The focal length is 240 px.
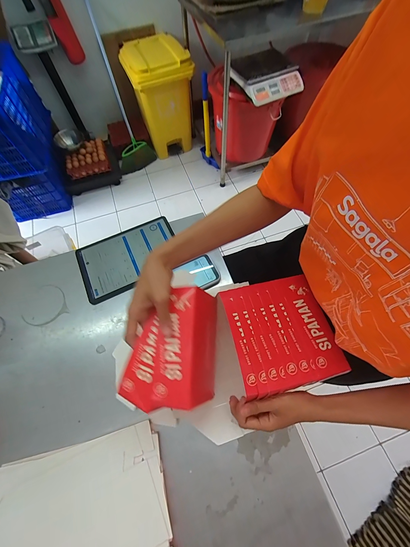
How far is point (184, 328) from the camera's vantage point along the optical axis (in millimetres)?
362

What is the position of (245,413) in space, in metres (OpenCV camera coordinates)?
(0.063, 0.218, 0.372)

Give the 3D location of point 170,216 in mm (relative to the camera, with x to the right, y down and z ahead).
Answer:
(-266, -431, 1816)

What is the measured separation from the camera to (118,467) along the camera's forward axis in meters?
0.406

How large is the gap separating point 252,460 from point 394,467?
109.4 cm

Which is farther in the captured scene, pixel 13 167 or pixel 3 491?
pixel 13 167

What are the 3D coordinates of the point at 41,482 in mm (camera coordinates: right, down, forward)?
(-273, 348, 398)

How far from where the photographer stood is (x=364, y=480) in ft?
3.351

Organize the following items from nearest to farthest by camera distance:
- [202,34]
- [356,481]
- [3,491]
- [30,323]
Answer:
[3,491] → [30,323] → [356,481] → [202,34]

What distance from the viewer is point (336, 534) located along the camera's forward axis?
15.18 inches

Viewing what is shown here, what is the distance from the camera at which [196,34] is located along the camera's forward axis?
153.7cm

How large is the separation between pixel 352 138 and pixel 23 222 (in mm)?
1997

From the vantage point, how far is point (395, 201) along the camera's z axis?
7.84 inches

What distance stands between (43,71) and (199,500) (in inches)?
86.83

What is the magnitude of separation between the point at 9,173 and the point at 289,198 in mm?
1623

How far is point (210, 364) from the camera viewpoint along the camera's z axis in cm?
38.8

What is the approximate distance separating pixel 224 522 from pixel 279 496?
99mm

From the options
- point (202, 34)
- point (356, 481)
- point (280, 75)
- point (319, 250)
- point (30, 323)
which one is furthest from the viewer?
point (202, 34)

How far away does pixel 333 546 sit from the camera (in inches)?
14.99

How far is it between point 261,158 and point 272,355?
5.327ft

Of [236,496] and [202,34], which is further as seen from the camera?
[202,34]

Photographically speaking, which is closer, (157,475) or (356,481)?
(157,475)

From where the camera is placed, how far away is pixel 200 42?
1609 millimetres
